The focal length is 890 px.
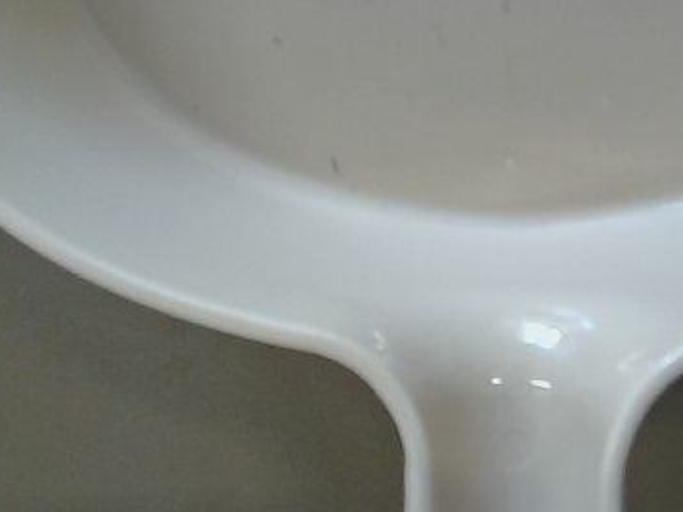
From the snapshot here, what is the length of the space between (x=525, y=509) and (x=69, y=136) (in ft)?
0.329

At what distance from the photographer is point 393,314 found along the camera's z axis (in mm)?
143

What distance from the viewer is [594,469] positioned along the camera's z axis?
0.127 metres

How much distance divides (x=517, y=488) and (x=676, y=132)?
0.259 feet

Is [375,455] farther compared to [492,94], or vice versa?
[375,455]

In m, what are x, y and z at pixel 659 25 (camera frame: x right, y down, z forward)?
(0.060, -0.043, 0.163)

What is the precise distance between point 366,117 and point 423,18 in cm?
2.2

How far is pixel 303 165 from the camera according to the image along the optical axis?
17.8 centimetres

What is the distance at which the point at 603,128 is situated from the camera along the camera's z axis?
168mm

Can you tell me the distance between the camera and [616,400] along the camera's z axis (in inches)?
5.10

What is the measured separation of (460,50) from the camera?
170 mm

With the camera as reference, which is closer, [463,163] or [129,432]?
[463,163]

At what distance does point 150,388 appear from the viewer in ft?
0.677

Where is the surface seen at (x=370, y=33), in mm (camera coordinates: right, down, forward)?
(6, -43, 173)

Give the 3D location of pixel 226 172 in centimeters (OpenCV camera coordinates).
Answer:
(-2.2, -1.6, 17.6)

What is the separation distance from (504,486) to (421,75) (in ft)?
0.271

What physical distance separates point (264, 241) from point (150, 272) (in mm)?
27

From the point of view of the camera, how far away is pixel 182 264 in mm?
147

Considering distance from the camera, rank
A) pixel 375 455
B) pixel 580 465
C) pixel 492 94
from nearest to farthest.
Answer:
pixel 580 465 → pixel 492 94 → pixel 375 455

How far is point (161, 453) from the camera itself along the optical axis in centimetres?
20.8

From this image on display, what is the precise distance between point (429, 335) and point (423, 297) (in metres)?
0.011

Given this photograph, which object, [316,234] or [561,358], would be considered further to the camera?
[316,234]

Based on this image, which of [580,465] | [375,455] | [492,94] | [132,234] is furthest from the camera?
[375,455]
